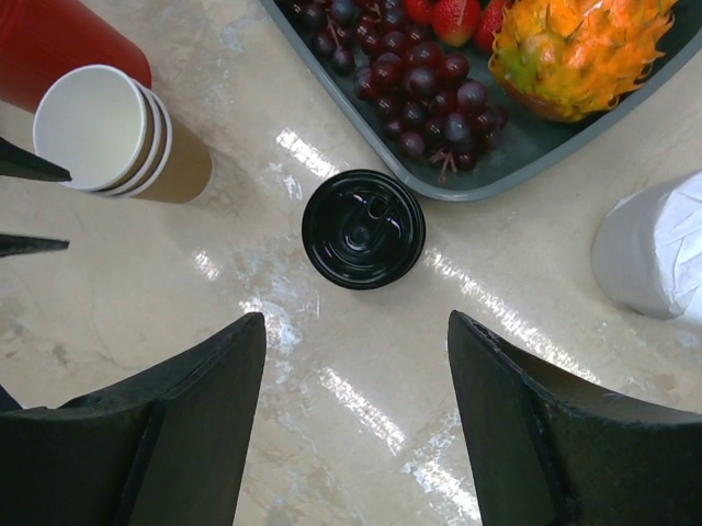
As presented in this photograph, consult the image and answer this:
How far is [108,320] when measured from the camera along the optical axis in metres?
0.42

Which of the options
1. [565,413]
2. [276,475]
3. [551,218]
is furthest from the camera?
[276,475]

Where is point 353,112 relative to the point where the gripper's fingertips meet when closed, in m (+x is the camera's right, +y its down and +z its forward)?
(-0.003, -0.133, 0.165)

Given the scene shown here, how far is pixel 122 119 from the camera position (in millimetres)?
299

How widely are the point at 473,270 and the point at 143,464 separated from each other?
0.32 meters

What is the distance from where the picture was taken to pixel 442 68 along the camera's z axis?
0.30 metres

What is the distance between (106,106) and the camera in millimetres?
303

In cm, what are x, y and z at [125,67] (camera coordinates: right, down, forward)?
(-21.4, -18.5, 38.9)

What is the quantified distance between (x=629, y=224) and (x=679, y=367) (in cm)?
13.6

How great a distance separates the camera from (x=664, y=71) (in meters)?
0.28

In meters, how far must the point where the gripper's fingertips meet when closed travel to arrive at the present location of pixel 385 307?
0.22

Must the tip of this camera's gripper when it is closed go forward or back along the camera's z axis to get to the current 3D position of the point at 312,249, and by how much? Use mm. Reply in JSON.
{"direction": "forward", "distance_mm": 180}

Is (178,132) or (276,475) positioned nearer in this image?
(178,132)

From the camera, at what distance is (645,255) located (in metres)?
0.24

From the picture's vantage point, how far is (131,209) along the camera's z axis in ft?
1.37

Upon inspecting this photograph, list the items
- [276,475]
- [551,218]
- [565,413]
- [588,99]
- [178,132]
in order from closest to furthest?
[565,413] → [588,99] → [178,132] → [551,218] → [276,475]

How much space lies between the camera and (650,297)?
25.0 cm

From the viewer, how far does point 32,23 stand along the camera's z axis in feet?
0.99

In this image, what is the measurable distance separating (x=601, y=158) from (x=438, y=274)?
0.16 metres

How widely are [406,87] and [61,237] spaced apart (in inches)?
14.57

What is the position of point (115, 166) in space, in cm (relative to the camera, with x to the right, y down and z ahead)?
(-16.7, -7.1, 29.2)

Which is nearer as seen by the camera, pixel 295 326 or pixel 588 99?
pixel 588 99

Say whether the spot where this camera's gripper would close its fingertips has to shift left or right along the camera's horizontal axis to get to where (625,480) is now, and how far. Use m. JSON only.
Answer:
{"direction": "right", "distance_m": 0.036}

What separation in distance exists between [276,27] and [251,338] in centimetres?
36.9

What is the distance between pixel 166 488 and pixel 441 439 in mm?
316

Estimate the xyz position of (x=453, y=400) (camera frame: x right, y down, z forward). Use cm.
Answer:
(7.7, 10.8, 35.4)

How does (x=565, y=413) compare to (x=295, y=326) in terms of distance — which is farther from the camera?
(x=295, y=326)
